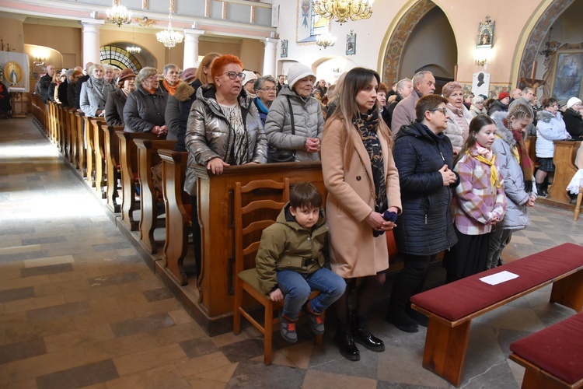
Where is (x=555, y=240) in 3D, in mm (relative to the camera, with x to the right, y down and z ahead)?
(2698, 473, 4934)

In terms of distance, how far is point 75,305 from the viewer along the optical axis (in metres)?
2.99

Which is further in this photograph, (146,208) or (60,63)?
(60,63)

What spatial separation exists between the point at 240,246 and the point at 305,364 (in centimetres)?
69

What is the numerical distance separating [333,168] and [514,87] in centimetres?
982

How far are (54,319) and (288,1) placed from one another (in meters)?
16.8

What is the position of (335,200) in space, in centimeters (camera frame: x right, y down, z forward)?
(22, 3, 244)

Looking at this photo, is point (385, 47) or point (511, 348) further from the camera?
point (385, 47)

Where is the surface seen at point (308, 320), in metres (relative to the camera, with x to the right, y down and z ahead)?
(0.10, 0.76, 2.91)

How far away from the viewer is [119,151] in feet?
15.1

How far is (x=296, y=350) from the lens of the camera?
257 centimetres

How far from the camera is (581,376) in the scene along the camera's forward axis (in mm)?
1773

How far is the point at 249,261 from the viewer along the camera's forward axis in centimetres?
279

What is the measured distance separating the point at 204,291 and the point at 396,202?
1.19m

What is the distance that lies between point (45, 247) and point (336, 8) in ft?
28.7

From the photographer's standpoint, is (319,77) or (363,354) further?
(319,77)

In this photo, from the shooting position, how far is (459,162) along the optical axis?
3.14m

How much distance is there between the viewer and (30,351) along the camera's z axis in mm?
2457

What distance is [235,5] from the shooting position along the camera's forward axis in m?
17.9

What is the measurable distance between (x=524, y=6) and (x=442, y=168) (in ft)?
31.1

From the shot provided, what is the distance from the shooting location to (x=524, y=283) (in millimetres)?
2633

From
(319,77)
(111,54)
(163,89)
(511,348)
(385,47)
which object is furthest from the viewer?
(111,54)

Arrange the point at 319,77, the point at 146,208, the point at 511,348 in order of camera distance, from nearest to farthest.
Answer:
the point at 511,348, the point at 146,208, the point at 319,77
